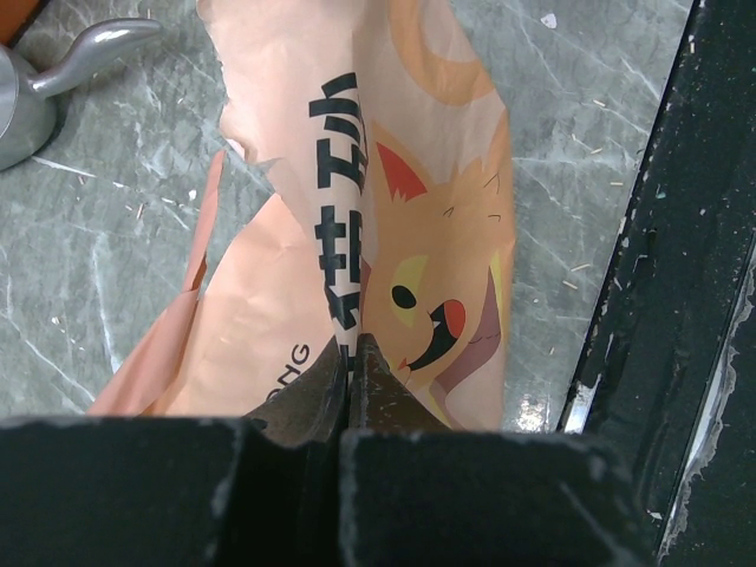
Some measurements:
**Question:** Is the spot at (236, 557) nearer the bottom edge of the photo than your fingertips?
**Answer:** yes

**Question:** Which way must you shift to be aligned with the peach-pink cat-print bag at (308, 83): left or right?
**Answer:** left

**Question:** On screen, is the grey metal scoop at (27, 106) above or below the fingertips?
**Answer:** above

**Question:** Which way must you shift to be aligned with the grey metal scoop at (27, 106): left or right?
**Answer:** left

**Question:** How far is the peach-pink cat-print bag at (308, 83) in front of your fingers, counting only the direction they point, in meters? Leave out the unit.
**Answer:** 0.028

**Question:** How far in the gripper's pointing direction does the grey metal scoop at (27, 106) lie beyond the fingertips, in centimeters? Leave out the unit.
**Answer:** 18.8

